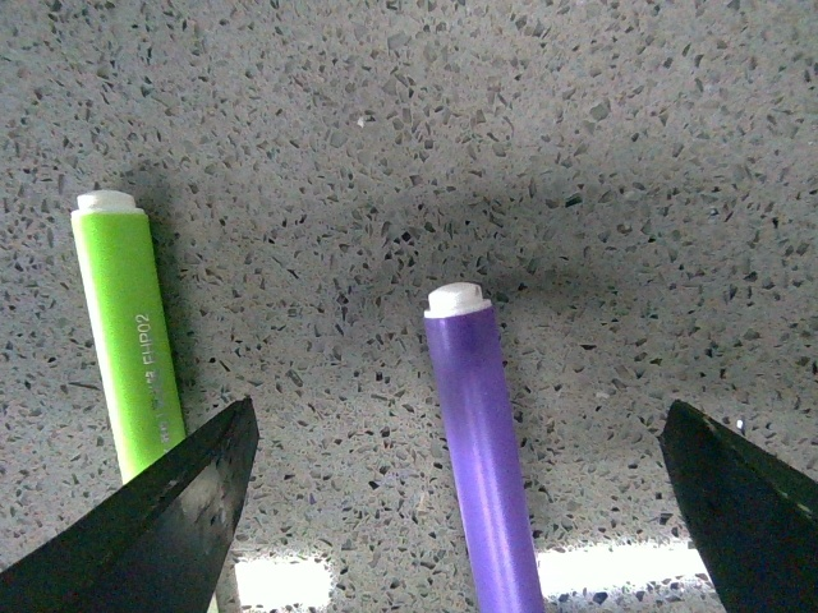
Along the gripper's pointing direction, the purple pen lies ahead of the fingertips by 0.6 centimeters.
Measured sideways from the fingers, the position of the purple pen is 0.7 centimeters to the right.
